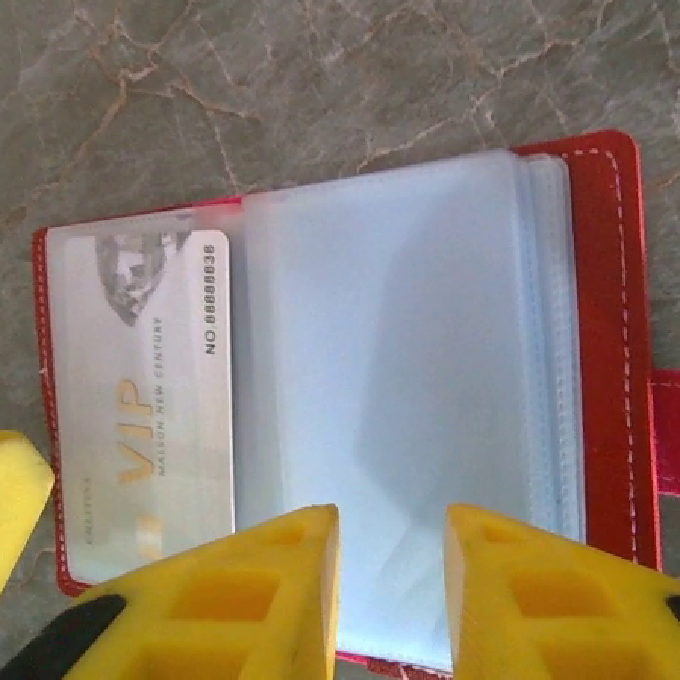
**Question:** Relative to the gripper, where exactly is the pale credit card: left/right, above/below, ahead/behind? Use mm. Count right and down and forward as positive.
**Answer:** -62, -2, +57

